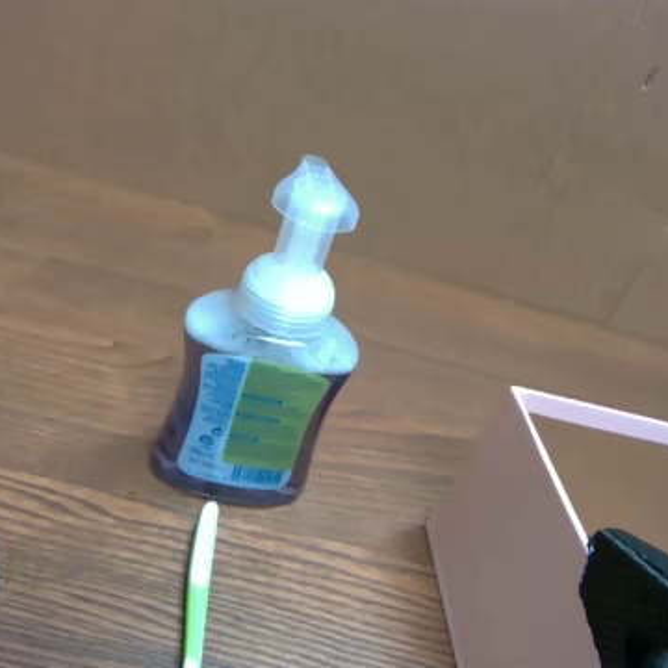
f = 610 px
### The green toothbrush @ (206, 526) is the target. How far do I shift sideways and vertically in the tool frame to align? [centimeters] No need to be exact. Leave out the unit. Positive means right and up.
[-4, -13]

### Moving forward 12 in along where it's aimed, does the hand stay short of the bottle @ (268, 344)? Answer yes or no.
No

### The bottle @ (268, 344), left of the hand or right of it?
left

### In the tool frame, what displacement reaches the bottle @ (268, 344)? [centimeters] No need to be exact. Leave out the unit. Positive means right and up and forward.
[-1, -4, 16]

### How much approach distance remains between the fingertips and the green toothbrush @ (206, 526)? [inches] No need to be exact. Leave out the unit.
6

